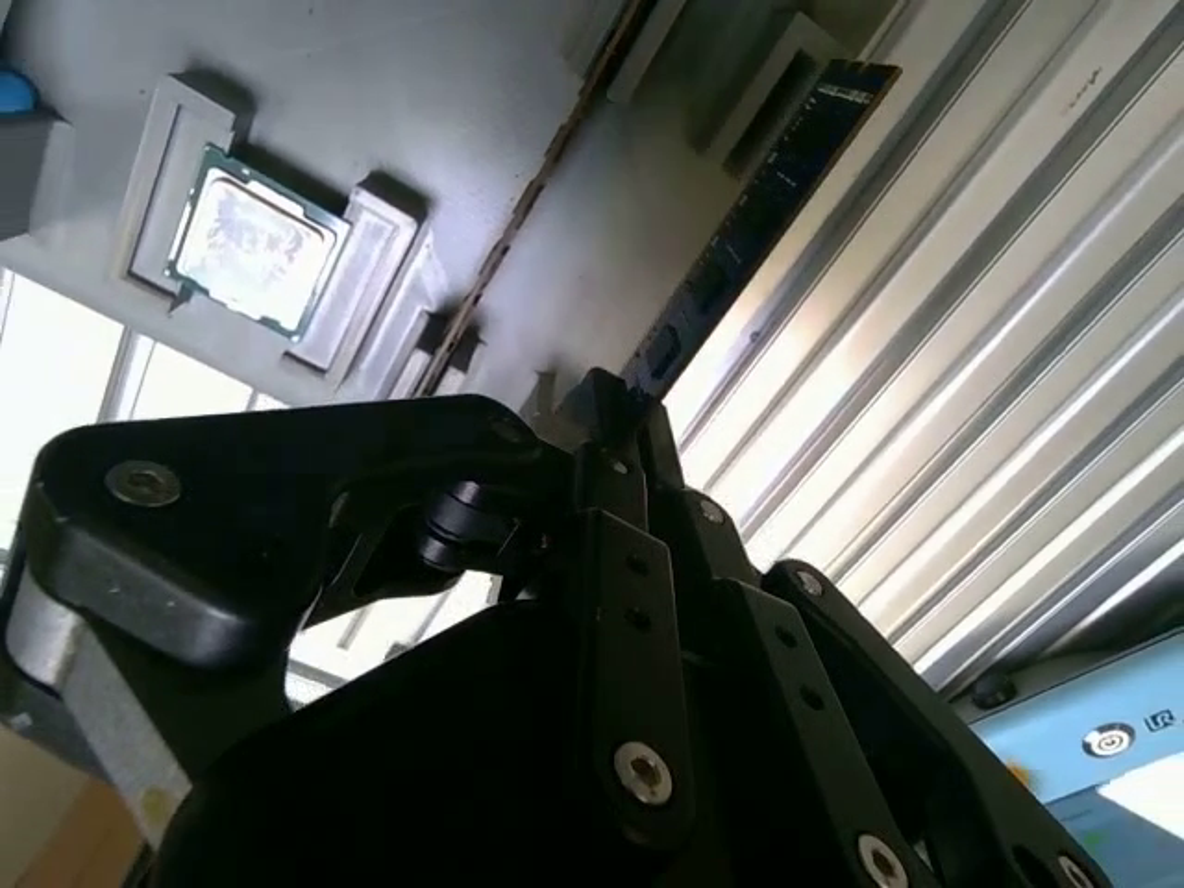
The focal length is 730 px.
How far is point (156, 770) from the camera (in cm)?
6.1
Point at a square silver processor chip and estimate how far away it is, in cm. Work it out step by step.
Position in the image: (256, 248)
Edges: (186, 211), (327, 277)
Span in the image = sqrt((327 - 186)**2 + (277 - 211)**2) = 156 px
True span ~ 3.7 cm
Depth = focal length * true span / span in the image = 730 * 3.7 / 156 = 17.3 cm
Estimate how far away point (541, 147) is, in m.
0.183
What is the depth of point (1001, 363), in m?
0.223
